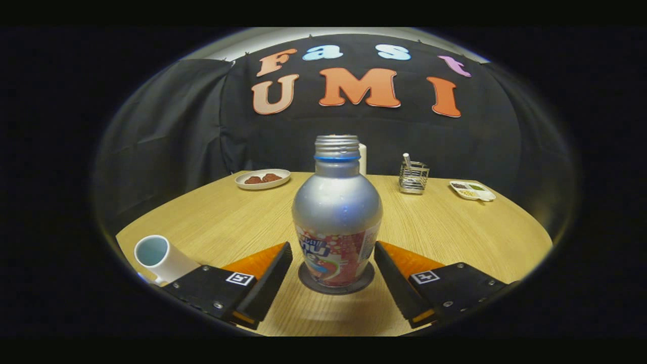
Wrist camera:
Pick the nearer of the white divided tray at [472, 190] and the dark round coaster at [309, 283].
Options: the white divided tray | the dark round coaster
the dark round coaster
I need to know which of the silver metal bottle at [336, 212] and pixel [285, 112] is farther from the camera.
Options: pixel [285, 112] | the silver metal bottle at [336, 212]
pixel [285, 112]
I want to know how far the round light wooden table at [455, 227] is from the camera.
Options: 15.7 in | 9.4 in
9.4 in
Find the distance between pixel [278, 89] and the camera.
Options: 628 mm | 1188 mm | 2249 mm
628 mm
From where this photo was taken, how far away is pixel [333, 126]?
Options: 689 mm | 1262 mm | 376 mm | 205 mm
689 mm
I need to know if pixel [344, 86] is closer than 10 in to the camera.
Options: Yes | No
No
